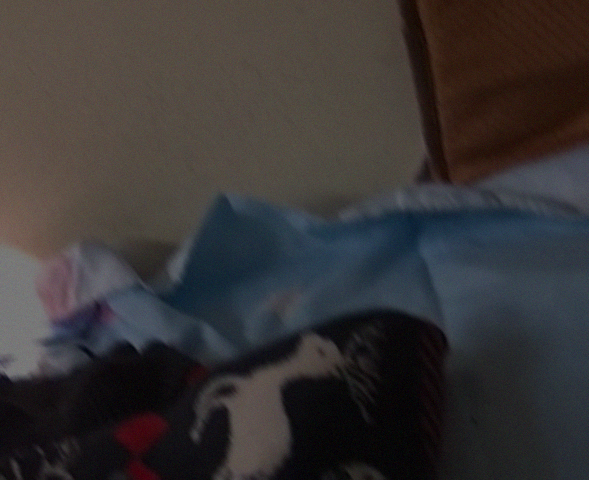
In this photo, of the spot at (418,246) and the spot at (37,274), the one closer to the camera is the spot at (418,246).
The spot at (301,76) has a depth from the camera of 37.4 centimeters.
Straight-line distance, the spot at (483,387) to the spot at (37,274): 30.5 centimeters.
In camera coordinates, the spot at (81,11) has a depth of 36.0 centimeters.
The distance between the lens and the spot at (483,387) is 23.7 centimeters.
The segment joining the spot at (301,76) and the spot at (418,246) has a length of 11.9 centimeters.
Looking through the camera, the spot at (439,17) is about 33.1 centimeters away.
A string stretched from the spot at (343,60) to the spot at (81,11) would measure 15.7 centimeters.
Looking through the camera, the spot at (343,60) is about 36.8 centimeters away.
